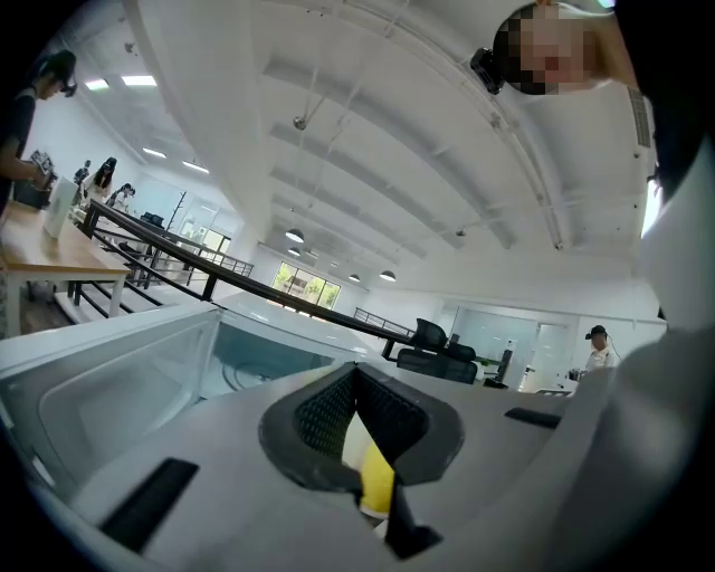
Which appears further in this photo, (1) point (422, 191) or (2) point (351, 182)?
(2) point (351, 182)

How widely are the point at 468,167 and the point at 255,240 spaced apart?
5.959 metres

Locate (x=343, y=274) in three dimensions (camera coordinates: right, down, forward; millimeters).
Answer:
(-472, -366, 6012)

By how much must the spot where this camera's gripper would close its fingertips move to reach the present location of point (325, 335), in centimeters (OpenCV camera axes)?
(-9.4, 9.0, 34.6)

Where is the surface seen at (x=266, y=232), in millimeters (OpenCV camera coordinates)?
(-3117, -1785, 5315)

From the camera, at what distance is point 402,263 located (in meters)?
6.104

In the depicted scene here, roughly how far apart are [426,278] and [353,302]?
2.533 m

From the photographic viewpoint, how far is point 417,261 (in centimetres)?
555.4

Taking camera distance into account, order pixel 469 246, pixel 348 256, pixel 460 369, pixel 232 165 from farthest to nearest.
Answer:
pixel 348 256
pixel 469 246
pixel 232 165
pixel 460 369

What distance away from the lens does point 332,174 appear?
3.456 metres

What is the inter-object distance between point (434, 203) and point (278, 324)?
152.48 inches

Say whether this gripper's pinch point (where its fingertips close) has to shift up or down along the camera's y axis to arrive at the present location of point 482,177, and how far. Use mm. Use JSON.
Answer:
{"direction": "up", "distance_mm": 1796}

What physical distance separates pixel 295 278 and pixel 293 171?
3245 millimetres

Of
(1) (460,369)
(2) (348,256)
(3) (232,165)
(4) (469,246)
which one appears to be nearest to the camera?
(1) (460,369)

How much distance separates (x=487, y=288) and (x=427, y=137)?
330.4 cm

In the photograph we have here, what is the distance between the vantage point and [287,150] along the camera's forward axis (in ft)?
9.748

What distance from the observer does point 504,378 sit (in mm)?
2276

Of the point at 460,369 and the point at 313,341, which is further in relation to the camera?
the point at 460,369

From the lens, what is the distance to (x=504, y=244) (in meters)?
2.982

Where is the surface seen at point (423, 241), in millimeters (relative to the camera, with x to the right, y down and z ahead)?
(1967, -1249, 4679)

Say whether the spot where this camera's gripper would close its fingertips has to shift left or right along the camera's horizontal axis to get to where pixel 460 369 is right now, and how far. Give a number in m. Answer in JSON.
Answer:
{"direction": "right", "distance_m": 0.956}

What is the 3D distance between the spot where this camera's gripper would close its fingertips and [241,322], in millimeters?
320

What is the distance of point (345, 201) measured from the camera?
14.221ft

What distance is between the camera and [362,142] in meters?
2.448

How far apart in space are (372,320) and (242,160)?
5.496 meters

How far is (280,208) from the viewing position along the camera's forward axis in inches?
193.33

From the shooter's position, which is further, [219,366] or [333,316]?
[333,316]
